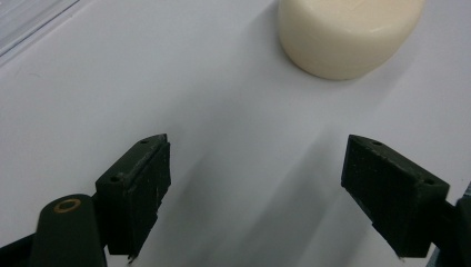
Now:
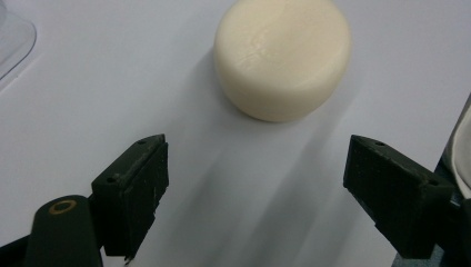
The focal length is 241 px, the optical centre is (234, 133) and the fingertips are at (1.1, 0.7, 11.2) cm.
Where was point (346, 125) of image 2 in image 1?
[399, 92]
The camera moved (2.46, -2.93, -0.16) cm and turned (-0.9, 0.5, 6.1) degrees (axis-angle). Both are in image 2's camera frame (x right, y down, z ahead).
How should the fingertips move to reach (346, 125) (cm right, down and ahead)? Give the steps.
Same point in image 1: (399, 92)
Lens distortion: small
Without the rotation = (399, 92) rotated by (0.9, -0.5, -6.1) degrees = (391, 71)
Parallax in y = 71 − 125 = -54 px
Pixels from centre = 71 − 133 = -62 px
Depth = (focal length × move down − pixels from centre × move ahead) ÷ parallax = (241 × (-2.93) − (-62) × (-0.16)) ÷ (-54) = (-706.13 − 9.92) ÷ (-54) = -716.05 ÷ (-54) = 13.3 cm
Right of the camera = (x − centre x) × depth ÷ focal length = (346 − 234) × 13.3 ÷ 241 = 6.2 cm
Down from the camera = (y − centre y) × depth ÷ focal length = (125 − 133) × 13.3 ÷ 241 = -0.4 cm
Offset = (right, down, depth) − fingertips = (6.2, -0.4, 13.3) − (1.1, 0.7, 11.2) = (5.1, -1.1, 2.1) cm
Would the fingertips close on that exact spot? no
